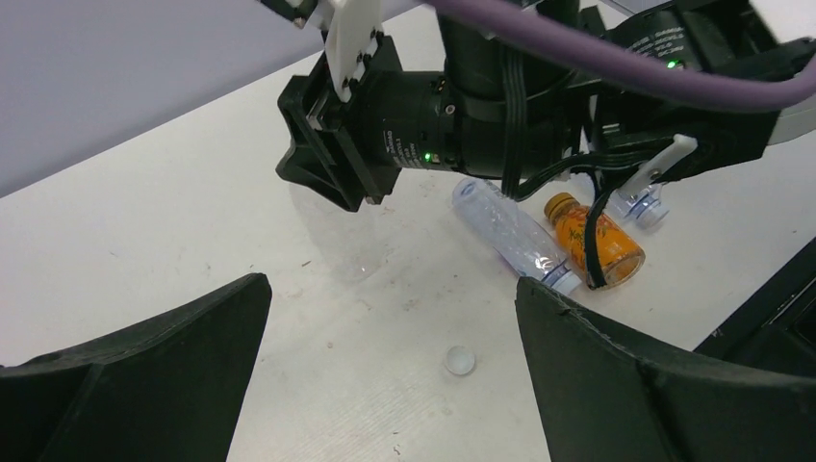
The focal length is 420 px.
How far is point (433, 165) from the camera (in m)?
0.24
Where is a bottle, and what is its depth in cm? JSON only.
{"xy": [505, 226], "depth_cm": 50.4}
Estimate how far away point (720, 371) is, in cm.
6.7
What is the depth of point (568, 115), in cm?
20.0
